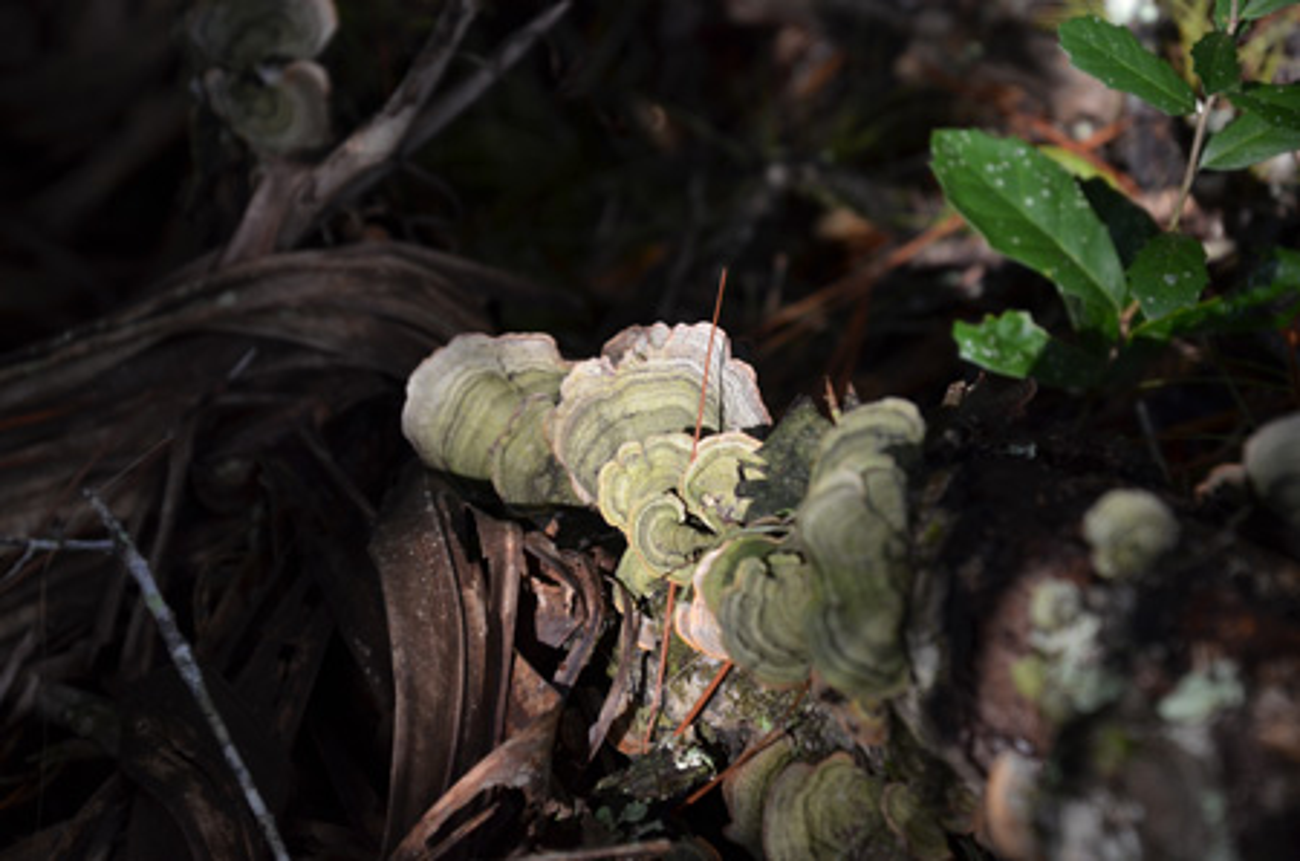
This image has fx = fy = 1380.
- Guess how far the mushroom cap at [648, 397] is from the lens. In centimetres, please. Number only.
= 28.5
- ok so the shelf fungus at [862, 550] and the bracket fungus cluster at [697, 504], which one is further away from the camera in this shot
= bracket fungus cluster
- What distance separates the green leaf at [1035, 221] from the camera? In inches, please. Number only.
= 12.1
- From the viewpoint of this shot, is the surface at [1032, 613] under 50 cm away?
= yes
